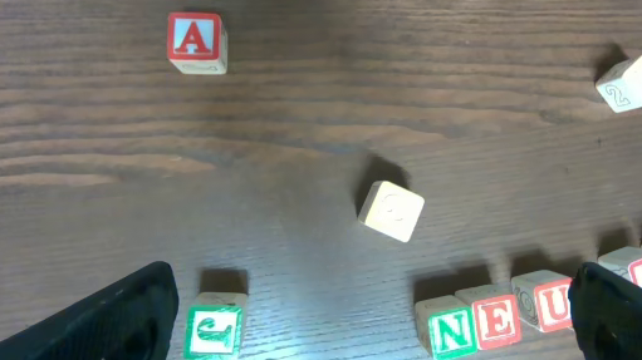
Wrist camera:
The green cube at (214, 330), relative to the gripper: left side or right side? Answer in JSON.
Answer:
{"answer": "left"}
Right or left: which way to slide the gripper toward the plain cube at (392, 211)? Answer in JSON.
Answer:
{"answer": "right"}
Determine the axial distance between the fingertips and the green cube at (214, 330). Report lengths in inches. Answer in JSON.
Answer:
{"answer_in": 3.5}
